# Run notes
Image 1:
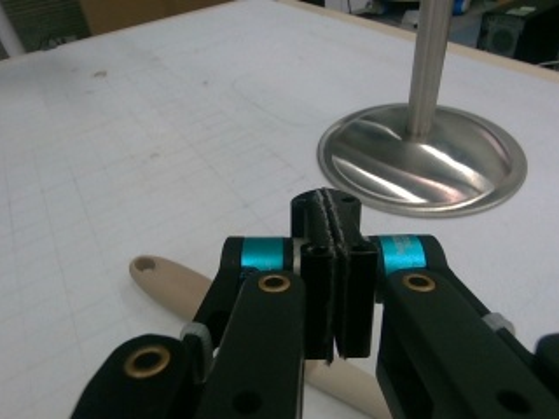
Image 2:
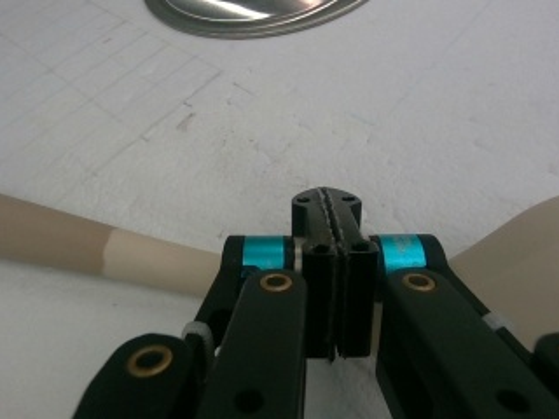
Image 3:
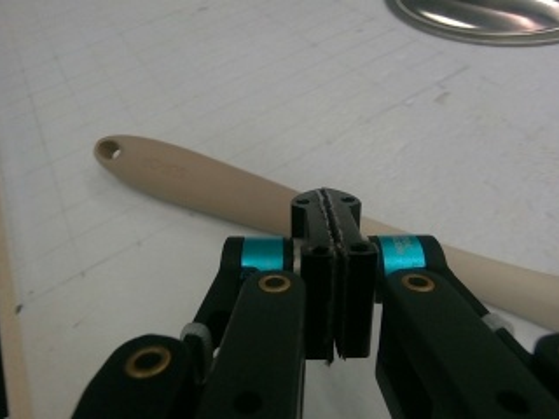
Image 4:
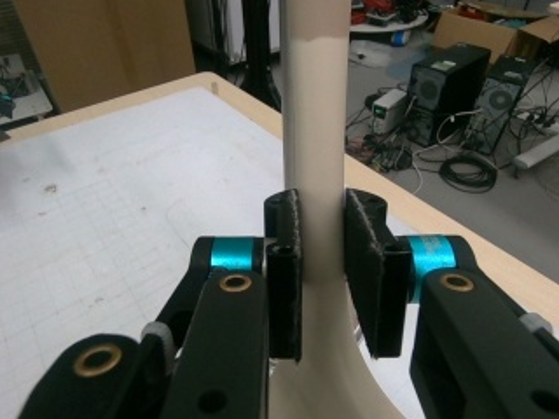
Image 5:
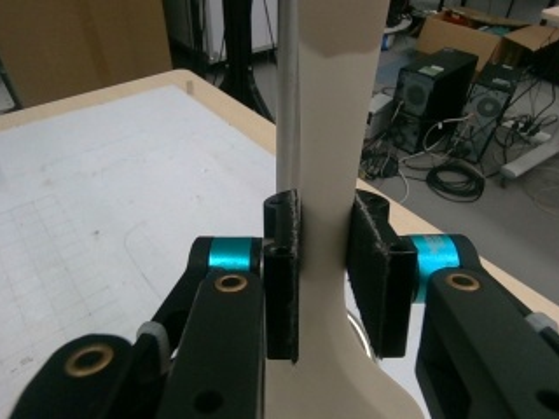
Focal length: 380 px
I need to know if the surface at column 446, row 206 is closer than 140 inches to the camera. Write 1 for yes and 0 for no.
1
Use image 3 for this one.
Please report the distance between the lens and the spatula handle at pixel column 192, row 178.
Depth: 6.3 inches.
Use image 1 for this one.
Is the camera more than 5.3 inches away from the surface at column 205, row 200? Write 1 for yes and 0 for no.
1
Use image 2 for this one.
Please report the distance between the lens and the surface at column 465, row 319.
Around 2.2 inches.
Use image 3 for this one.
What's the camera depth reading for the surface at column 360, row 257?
It's about 2.9 inches away.
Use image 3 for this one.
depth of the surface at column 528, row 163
6.2 inches or so.
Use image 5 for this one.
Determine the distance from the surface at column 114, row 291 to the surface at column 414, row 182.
Roughly 55.8 inches.
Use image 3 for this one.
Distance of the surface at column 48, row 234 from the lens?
Around 6.5 inches.
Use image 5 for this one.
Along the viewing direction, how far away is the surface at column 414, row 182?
The camera is 61.7 inches from the surface at column 414, row 182.
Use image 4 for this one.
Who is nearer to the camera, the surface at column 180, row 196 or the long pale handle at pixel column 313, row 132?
The long pale handle at pixel column 313, row 132 is in front.
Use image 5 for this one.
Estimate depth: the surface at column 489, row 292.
Looks like 2.5 inches.
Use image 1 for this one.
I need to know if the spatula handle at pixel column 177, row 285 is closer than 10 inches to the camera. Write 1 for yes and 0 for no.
1
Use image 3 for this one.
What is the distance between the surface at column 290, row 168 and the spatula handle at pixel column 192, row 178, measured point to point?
About 1.7 inches, straight-line.
